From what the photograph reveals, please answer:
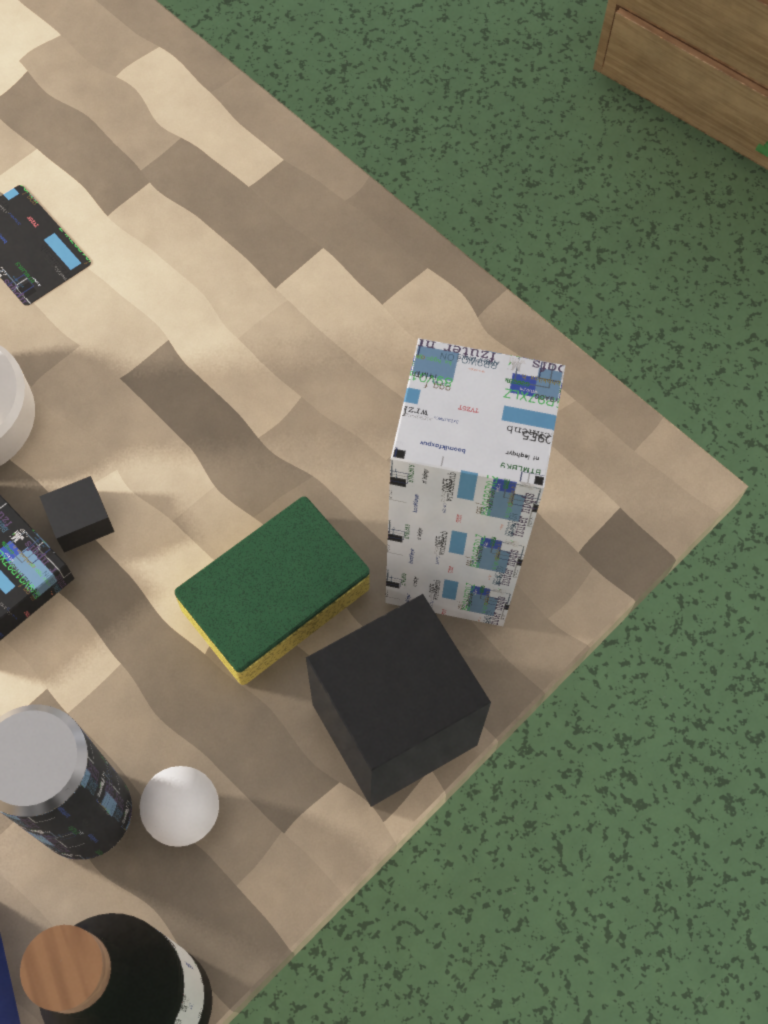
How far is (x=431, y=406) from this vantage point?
23.96 inches

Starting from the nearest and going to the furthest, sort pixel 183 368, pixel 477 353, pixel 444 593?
pixel 477 353, pixel 444 593, pixel 183 368

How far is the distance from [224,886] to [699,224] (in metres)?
1.506

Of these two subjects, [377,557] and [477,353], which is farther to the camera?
[377,557]

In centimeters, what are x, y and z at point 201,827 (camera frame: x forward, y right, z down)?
(69.3, -9.8, 16.9)

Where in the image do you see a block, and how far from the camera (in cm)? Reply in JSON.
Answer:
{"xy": [76, 514], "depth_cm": 77.5}

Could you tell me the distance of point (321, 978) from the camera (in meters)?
1.513

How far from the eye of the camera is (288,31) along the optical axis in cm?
209.7

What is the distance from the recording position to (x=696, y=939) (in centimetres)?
153.5

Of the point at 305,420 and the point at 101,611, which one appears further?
the point at 305,420

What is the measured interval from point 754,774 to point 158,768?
3.526ft

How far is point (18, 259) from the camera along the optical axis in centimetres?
87.4

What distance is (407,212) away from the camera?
2.933 feet

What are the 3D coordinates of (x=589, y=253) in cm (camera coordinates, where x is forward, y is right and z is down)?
(192.9, 30.6, -38.5)

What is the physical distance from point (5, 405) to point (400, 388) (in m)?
0.247

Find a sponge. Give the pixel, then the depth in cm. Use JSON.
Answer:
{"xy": [273, 589], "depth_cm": 74.7}

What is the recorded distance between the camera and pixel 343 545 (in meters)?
0.759

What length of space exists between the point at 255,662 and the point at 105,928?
0.217 meters

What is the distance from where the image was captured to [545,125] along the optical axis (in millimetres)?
2025
